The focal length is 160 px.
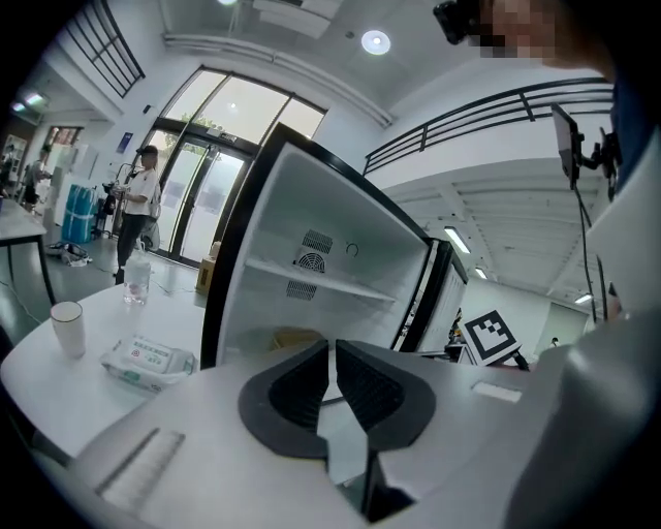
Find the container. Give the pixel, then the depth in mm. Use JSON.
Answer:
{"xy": [293, 337], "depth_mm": 387}

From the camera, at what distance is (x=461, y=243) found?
247.1 centimetres

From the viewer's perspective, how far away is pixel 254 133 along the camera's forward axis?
2420mm

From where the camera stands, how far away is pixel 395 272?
400 millimetres

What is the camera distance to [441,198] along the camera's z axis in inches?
77.96

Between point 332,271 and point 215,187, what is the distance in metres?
3.268

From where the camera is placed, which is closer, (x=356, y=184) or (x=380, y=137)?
(x=356, y=184)

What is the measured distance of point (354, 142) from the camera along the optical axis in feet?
9.496

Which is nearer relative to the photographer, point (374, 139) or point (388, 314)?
point (388, 314)

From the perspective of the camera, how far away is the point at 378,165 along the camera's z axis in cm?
257.7

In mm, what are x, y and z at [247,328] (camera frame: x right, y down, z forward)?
(-220, 173, 369)

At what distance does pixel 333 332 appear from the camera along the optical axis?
1.711ft

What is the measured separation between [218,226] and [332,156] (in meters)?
3.135

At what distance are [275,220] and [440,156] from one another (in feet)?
6.961

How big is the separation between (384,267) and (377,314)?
0.136 m

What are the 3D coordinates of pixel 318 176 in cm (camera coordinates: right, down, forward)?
(-1.6, -12.4, 20.4)

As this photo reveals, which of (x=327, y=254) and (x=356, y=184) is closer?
(x=356, y=184)

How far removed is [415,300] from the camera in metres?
0.347
